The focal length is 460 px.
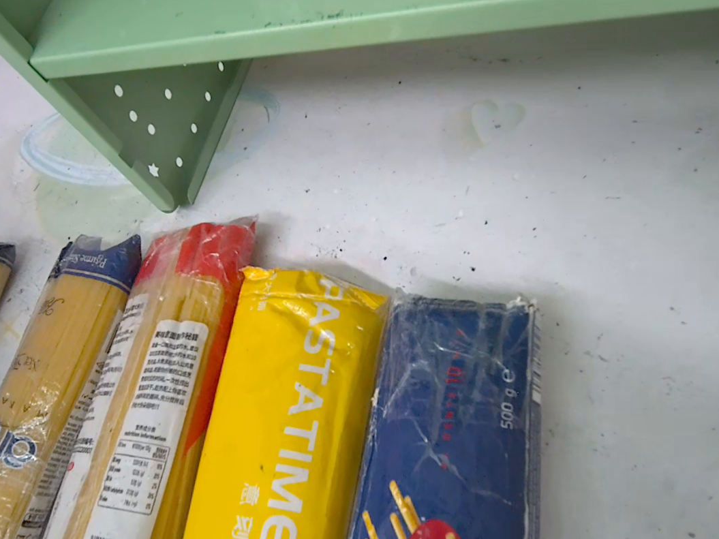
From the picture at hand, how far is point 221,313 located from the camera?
0.258m

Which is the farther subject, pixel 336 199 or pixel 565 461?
pixel 336 199

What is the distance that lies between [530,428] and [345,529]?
0.091 meters

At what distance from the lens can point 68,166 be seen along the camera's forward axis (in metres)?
0.416

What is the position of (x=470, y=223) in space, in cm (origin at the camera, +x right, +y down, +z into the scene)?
(6.4, -2.2, 27.0)

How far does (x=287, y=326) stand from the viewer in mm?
237

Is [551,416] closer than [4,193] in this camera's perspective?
Yes

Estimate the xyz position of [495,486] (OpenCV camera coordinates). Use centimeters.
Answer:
(5.1, 7.7, 16.5)

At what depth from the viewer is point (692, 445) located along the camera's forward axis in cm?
18.8

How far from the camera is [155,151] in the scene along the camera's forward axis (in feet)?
1.067

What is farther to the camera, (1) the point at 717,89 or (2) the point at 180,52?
(1) the point at 717,89

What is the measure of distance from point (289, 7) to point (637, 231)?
7.60 inches

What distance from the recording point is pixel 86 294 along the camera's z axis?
0.286 metres

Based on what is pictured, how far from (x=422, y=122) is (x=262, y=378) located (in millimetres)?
191

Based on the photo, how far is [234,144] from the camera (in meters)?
0.363

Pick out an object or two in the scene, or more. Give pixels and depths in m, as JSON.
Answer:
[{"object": "box", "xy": [458, 420], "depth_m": 0.178}]

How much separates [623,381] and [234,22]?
0.222 m

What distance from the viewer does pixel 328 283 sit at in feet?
0.816
